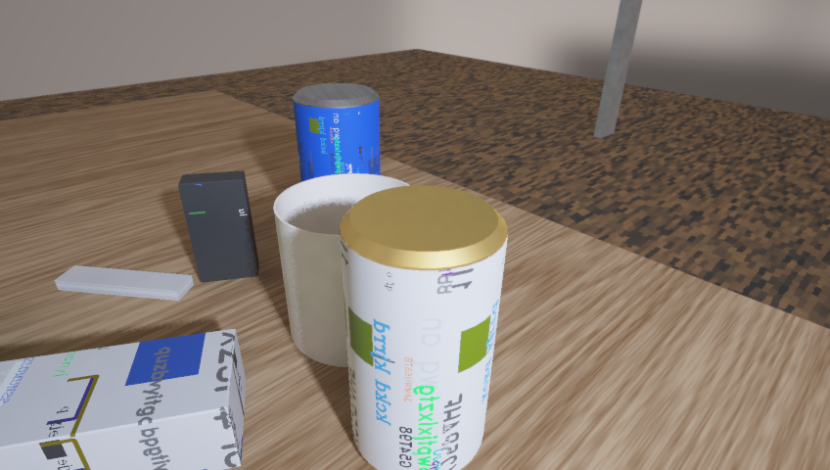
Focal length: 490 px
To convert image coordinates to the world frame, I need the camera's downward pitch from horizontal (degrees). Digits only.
29

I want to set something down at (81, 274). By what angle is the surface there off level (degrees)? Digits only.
0

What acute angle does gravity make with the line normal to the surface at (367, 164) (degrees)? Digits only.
90

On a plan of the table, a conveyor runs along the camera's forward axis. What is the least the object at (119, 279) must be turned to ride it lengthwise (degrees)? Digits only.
84

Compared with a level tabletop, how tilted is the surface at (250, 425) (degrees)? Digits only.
0

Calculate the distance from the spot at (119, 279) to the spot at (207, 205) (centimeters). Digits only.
8.8

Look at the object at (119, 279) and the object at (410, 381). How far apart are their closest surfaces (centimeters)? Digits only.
16.4

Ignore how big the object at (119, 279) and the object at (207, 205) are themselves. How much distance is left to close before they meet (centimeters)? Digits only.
0.5

